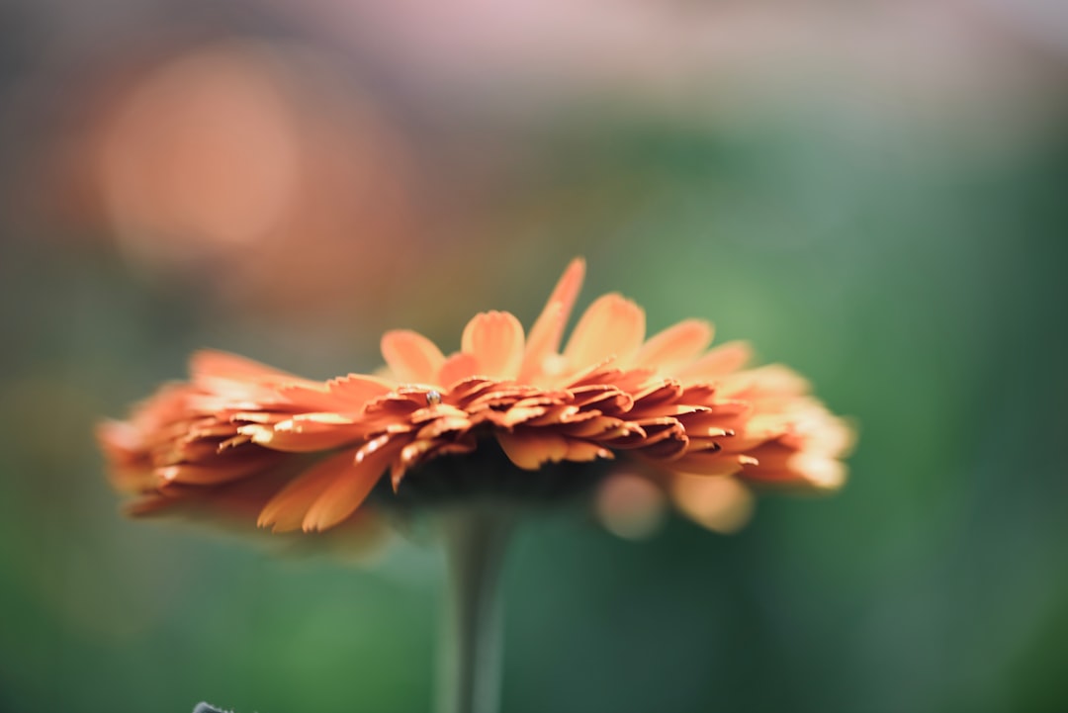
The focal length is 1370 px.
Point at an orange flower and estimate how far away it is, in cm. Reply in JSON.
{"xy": [468, 414], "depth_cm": 10.5}
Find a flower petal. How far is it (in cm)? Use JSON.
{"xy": [552, 320], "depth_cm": 11.3}
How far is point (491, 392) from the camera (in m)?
0.104
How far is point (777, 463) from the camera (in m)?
0.117
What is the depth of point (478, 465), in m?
0.117
